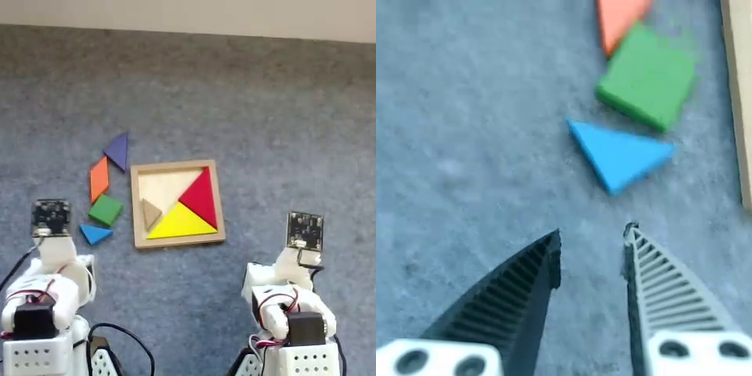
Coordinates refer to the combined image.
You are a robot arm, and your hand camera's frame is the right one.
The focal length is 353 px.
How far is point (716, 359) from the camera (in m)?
0.069
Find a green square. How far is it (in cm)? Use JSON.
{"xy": [647, 77], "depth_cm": 14.6}
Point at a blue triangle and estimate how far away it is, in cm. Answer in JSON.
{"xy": [619, 154], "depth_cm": 14.4}
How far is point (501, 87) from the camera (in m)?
0.155
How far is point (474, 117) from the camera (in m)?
0.154
